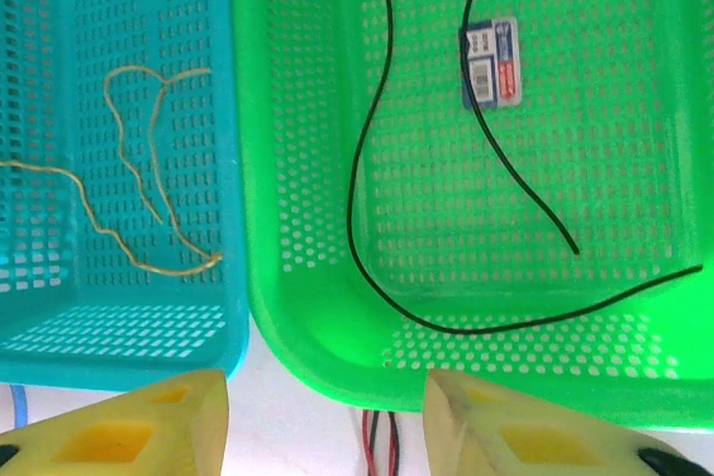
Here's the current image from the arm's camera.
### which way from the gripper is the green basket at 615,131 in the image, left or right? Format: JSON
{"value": "right"}

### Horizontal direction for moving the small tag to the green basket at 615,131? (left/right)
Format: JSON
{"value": "right"}

